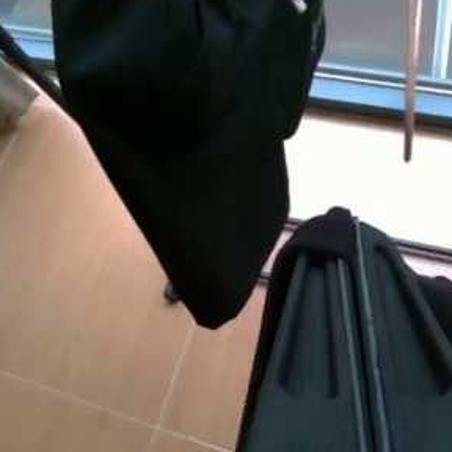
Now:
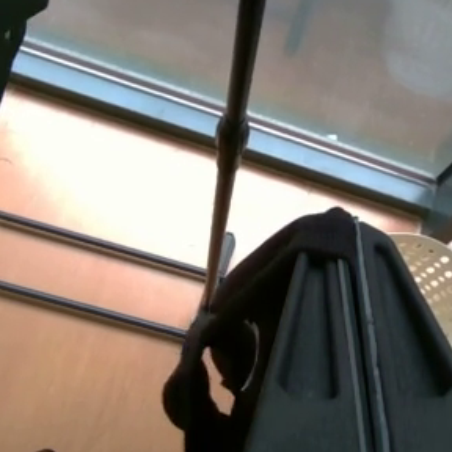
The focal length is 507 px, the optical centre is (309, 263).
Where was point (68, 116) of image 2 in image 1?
[319, 122]
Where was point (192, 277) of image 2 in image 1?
out of view
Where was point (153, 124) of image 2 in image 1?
[396, 116]
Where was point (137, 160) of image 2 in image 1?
[384, 153]
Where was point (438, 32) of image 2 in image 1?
out of view
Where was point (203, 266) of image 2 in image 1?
out of view
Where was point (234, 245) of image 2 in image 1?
out of view
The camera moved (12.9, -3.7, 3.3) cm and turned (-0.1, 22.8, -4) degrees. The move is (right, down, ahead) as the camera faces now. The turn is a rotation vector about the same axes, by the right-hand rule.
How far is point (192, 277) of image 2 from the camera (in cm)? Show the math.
Same point in image 1: out of view, so can't triangulate
Depth by eye ≈ 127.6 cm
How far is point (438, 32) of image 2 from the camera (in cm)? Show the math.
Same point in image 1: out of view, so can't triangulate
Depth by eye ≈ 99.7 cm
